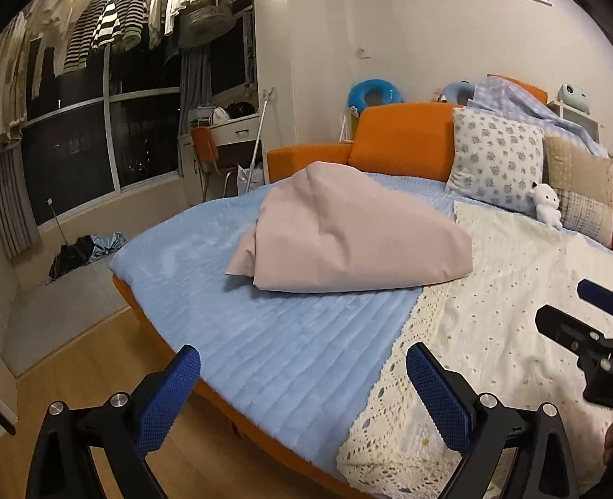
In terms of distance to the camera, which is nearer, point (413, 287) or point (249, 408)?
point (249, 408)

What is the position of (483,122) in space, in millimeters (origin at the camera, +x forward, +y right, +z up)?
(749, 696, 521)

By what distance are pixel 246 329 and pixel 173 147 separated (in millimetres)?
2648

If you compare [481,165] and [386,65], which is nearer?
[481,165]

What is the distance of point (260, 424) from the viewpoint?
0.189 metres

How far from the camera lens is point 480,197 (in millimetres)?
807

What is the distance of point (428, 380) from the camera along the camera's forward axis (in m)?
0.083

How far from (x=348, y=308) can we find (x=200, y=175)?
90.11 inches

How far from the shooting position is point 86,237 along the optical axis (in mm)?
1572

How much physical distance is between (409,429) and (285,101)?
1.512 metres

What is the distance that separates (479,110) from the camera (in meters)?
0.861

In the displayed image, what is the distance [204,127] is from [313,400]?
2100 mm

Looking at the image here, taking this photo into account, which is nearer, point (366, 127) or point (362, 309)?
point (362, 309)

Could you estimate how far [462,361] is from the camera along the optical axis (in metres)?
0.215

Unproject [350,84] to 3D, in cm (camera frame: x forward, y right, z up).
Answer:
(140.0, 28.2, 107.3)

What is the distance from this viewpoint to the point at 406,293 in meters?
0.342

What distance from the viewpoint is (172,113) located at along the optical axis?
212.4cm

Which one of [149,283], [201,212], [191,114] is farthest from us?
[191,114]

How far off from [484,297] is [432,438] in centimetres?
24.0

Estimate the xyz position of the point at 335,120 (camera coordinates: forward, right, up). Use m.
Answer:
(1.446, 0.182, 0.804)

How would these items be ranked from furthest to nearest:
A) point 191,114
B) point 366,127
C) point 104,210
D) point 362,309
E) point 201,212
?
1. point 191,114
2. point 104,210
3. point 366,127
4. point 201,212
5. point 362,309

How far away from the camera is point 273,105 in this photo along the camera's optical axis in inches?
52.92

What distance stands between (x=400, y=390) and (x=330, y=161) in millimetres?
1064
